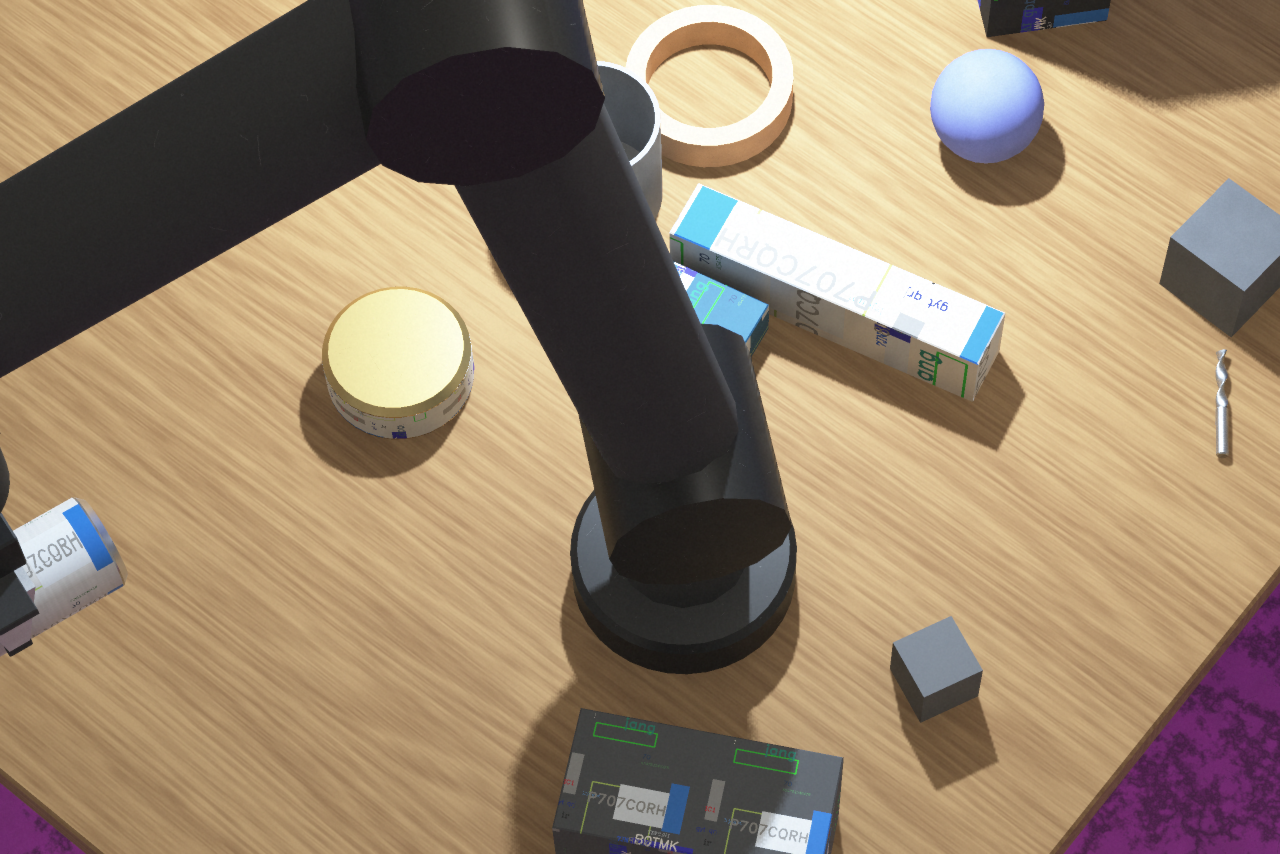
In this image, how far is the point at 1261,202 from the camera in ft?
6.020

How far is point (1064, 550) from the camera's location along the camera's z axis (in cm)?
179.5

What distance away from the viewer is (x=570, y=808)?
5.385 feet

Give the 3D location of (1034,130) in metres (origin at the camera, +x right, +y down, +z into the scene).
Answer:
(0.230, -0.173, 1.879)

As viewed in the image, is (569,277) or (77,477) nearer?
(569,277)

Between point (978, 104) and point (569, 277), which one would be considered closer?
point (569, 277)

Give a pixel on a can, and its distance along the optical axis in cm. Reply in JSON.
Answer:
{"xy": [398, 362], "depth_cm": 182.0}

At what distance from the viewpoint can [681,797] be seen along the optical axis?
1643 mm

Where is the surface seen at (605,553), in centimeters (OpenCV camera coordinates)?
(-1.9, 6.9, 176.2)

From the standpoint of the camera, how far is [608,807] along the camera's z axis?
1.641m

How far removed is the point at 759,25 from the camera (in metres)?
1.934

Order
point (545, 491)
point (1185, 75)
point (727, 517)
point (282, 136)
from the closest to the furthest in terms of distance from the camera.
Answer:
point (282, 136) < point (727, 517) < point (545, 491) < point (1185, 75)

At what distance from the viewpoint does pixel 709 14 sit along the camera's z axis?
1.939 meters

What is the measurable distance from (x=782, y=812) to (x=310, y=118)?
521mm

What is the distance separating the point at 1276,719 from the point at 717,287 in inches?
32.23

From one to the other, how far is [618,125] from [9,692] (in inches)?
19.12

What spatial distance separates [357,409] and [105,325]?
0.173m

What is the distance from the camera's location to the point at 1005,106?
186.0cm
